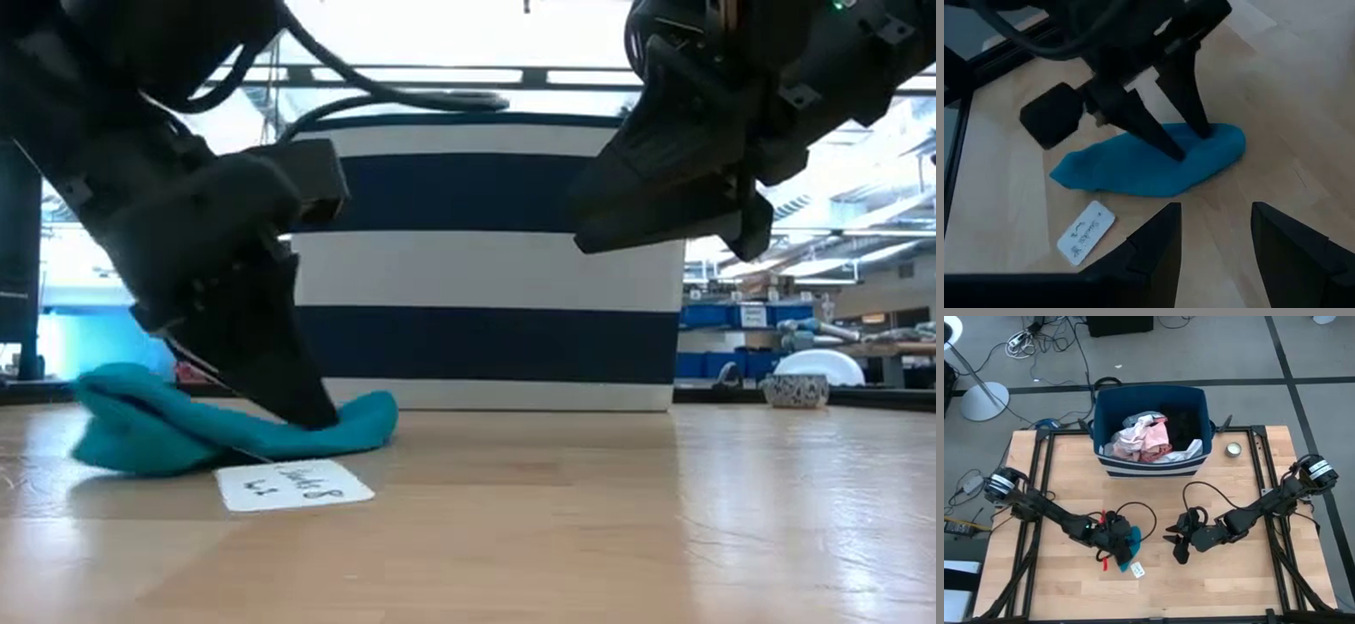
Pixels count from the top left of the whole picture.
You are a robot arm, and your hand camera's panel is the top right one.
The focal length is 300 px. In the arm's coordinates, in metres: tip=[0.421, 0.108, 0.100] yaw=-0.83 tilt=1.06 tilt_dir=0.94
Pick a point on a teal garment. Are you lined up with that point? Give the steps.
Teal garment: at (1150, 167)
Spot straight below the gripper: (1259, 291)
Gap right in the picture ≈ -0.079 m
Gap up in the picture ≈ 0.108 m
Picture right, in the arm's axes = (cos(yaw), sin(yaw)) = (cos(-0.83), sin(-0.83)) = (0.675, -0.738)
Picture up, in the arm's axes = (-sin(yaw), cos(yaw)) = (0.738, 0.675)
Move = gap right × picture right + gap up × picture up = -0.079 × (0.675, -0.738) + 0.108 × (0.738, 0.675) = (0.026, 0.131) m
New position = tip + move = (0.421, 0.108) + (0.026, 0.131) = (0.447, 0.239) m
Length of the move = √(0.026² + 0.131²) = 0.134 m
Lined up (within 0.02 m)? 0.134 ≥ 0.02, so no
